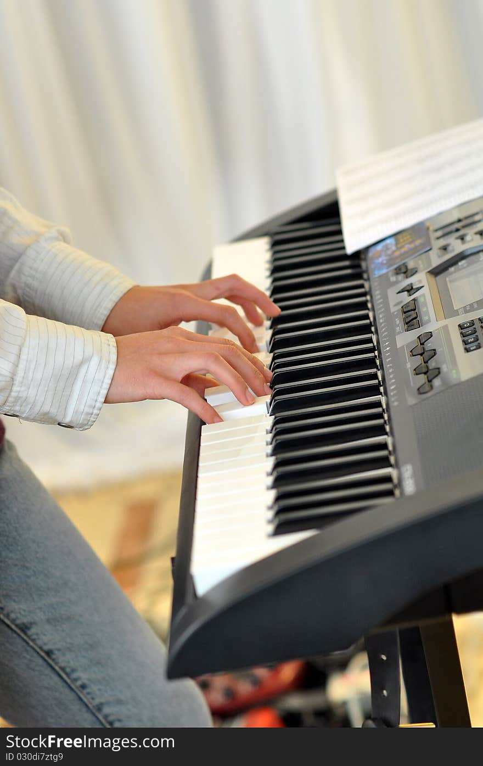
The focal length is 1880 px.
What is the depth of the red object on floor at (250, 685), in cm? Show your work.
Edge pixels: (199, 687), (304, 669)
True size ~ 10.2 cm
Apparent size = sqrt((304 - 199)**2 + (687 - 669)**2) = 107 px
Distance = focal length * true size / apparent size = 1880 * 10.2 / 107 = 179.2 cm
